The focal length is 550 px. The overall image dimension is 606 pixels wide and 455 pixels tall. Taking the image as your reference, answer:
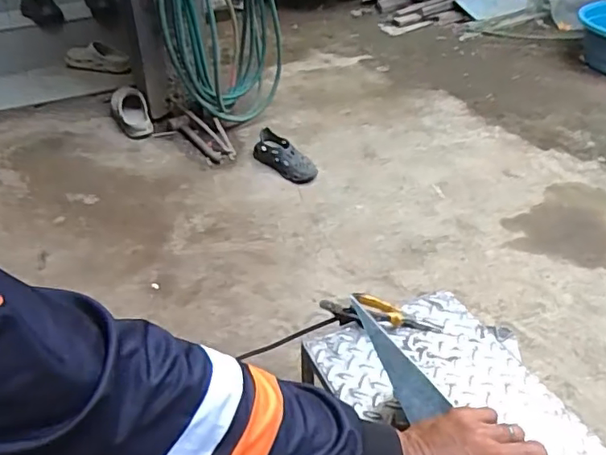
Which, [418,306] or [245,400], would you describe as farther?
[418,306]

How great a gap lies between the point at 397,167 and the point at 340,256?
0.536 metres

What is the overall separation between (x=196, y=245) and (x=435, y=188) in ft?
2.724

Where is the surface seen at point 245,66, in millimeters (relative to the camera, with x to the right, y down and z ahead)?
(-296, -827, 2823)

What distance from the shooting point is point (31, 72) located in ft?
7.421

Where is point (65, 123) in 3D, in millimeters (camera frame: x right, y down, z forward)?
(-903, -396, 2106)

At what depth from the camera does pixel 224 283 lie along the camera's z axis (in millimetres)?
1478

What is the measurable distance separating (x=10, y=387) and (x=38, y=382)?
13mm

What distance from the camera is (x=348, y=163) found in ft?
6.661

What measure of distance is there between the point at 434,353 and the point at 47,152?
5.286 feet

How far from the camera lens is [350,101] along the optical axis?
248.0 cm

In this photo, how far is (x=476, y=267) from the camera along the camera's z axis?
1570mm

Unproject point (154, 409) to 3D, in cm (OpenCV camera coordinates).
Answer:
(-9.8, 12.0, 36.9)

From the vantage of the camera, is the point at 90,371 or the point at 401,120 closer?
the point at 90,371

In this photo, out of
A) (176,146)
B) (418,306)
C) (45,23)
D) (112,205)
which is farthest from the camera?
(45,23)

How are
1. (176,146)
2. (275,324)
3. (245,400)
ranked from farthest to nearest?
(176,146)
(275,324)
(245,400)

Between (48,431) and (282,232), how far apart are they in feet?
4.521

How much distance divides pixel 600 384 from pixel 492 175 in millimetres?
908

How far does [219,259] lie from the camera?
158.1 cm

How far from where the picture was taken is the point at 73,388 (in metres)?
0.317

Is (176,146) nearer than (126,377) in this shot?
No

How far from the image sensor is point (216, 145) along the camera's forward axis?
2040mm

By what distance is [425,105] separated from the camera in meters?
2.467
